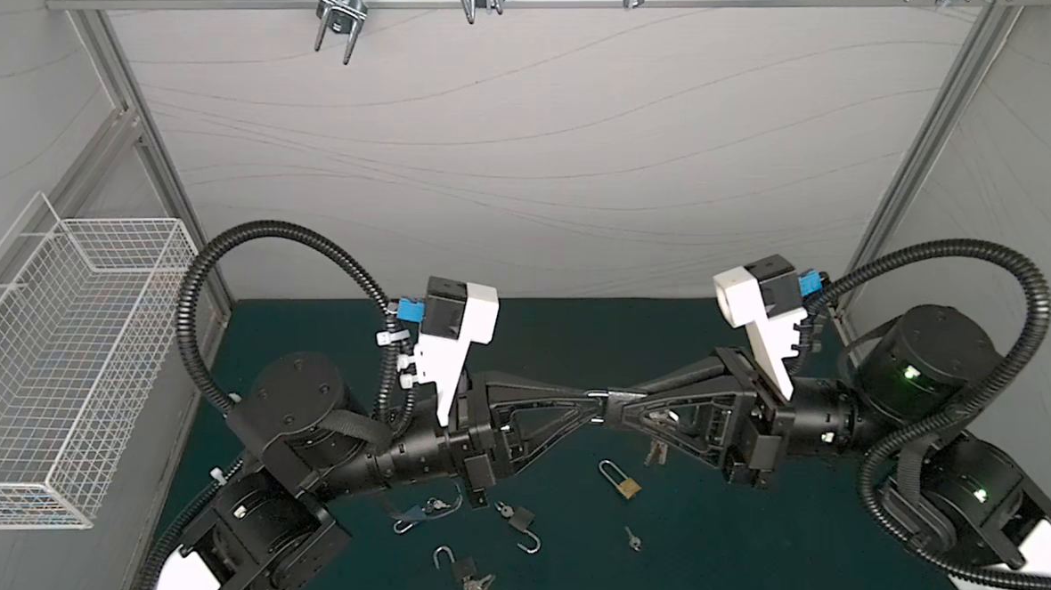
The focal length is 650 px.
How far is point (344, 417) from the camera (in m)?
0.379
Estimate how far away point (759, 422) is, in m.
0.416
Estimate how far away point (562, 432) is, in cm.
46.3
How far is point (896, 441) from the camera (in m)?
0.410
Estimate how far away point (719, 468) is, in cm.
45.7
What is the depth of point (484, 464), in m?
0.423
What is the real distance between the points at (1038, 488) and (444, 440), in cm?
39.5
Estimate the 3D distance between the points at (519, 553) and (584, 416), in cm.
52.0
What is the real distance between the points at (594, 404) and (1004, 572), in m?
0.274
